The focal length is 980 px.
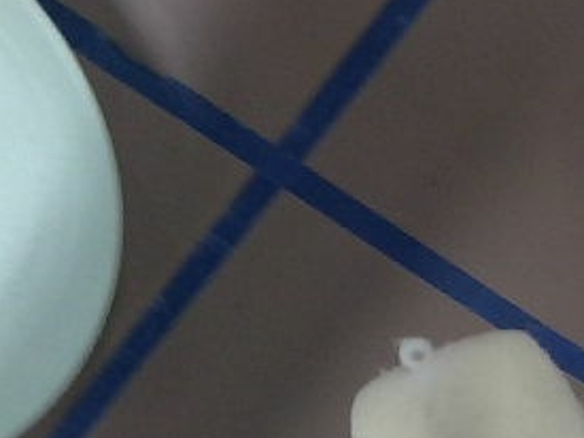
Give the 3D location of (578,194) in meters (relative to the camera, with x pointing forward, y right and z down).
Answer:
(0.299, 0.089, -0.008)

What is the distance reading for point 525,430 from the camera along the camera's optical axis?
0.162 meters

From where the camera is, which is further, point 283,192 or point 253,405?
point 253,405

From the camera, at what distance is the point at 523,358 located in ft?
0.545

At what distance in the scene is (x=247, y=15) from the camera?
286 millimetres

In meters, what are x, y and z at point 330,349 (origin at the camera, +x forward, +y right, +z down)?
(0.325, 0.013, 0.043)

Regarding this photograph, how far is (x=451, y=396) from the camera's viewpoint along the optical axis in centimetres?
16.6

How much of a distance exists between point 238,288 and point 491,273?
8.1cm

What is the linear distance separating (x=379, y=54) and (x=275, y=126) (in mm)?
38

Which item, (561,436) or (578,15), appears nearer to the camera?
(561,436)

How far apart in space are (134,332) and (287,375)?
0.168 ft

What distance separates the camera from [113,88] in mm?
296

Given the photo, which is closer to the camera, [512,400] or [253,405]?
[512,400]

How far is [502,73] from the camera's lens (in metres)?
0.286

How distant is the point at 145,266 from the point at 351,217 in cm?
6.7

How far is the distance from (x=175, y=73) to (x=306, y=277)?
0.076 metres

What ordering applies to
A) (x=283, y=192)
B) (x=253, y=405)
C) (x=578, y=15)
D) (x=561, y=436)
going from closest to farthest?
(x=561, y=436) → (x=578, y=15) → (x=283, y=192) → (x=253, y=405)

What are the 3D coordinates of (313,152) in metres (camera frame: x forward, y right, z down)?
(0.300, 0.007, -0.020)

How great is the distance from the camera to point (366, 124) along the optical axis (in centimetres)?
29.5

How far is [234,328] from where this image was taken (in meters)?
0.324

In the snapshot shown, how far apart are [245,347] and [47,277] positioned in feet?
0.215

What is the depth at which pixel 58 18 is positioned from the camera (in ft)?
0.949

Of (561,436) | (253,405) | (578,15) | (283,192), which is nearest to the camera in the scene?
(561,436)
